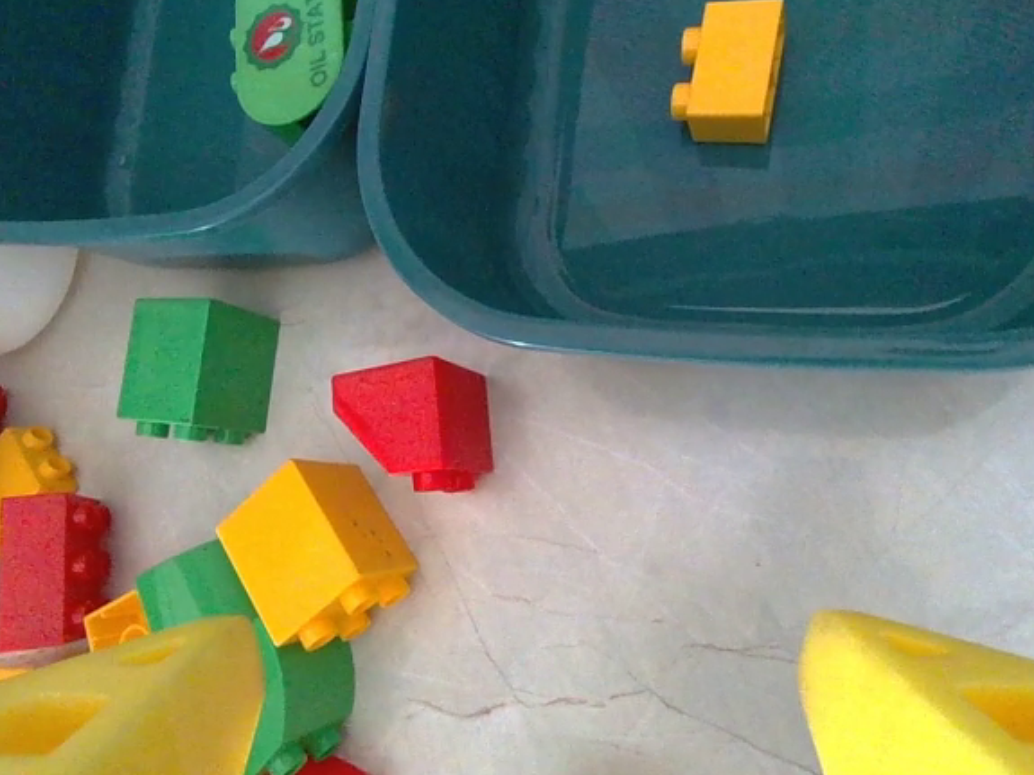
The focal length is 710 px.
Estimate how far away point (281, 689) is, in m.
0.181
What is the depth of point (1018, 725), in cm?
7.0
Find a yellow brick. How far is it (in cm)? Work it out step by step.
Pixel: (319, 551)
Endpoints: (269, 479), (362, 628)
Apparent span = √((362 − 269)² + (628 − 479)²) = 176 px
Physical span ≈ 4.9 cm
Distance from the camera = focal length × physical span / apparent span = 710 × 4.9 / 176 = 19.8 cm
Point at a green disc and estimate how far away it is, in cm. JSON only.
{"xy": [292, 33], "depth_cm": 20.9}
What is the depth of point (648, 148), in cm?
19.6
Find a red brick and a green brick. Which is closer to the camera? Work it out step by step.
Red brick: pixel (421, 416), depth ≈ 17.7 cm
Green brick: pixel (198, 369), depth ≈ 20.8 cm
Comparison: 17.7 < 20.8
Closer: red brick
